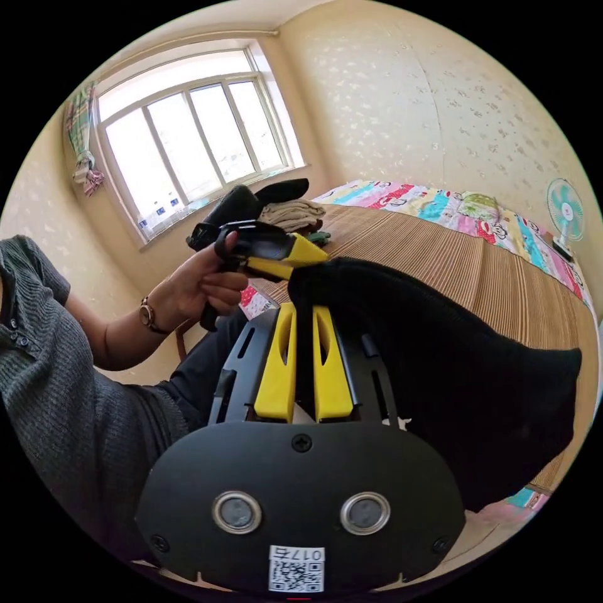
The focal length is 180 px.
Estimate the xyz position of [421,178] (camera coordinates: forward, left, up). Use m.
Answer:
(1.096, -1.047, 1.138)

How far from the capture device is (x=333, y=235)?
0.830 m

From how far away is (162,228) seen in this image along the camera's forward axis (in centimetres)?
129.8

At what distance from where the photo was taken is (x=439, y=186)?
1.019 metres

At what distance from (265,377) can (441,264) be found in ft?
2.305

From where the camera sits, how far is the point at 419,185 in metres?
1.131

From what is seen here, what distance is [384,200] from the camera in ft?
3.353

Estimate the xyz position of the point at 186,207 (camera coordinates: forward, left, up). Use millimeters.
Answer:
(1346, 1135, 972)

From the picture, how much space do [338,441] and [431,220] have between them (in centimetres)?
107.8

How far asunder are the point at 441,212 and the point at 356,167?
1.194 m

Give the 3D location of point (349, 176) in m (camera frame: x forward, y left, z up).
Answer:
(1.621, -0.527, 1.464)

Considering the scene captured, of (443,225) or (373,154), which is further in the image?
(373,154)

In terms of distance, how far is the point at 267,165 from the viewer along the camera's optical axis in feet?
5.208

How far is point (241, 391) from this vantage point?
0.065m

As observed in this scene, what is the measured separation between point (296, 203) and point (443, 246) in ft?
2.137

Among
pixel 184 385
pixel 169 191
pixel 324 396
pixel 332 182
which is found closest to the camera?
pixel 324 396

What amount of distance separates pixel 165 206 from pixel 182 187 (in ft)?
0.806

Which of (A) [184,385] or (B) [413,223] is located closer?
(A) [184,385]

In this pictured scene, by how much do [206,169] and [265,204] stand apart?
4.707 ft

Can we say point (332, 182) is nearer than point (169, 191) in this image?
No

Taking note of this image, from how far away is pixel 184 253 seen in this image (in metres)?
1.459

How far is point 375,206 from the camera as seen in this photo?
3.228 feet

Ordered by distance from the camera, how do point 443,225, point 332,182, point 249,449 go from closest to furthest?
point 249,449
point 443,225
point 332,182
